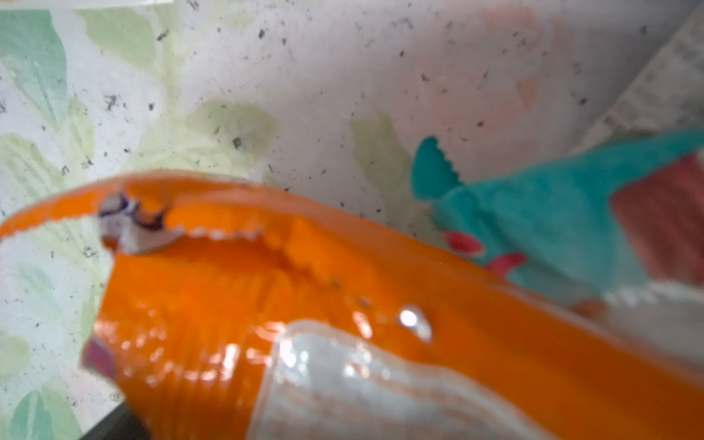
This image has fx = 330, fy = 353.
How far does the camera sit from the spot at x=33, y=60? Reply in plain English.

The camera is 11.5 cm from the spot at x=33, y=60.

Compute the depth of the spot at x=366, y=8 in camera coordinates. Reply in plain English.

9.7 cm, roughly.

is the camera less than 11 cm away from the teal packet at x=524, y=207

yep

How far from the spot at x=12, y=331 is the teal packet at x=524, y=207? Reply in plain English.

Just about 21.0 cm.

